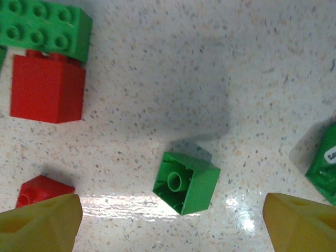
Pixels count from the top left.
[request] How far must the jaws travel forward to reach the level of the green lego @ (186,182) in cm? Round it. Tell me briefly.
[reply] I'd say 4 centimetres.
[request] Sideways move to line up with the green lego @ (186,182), please. Answer in cm. Round it. Tell me briefly.
[reply] It's 1 centimetre to the right.
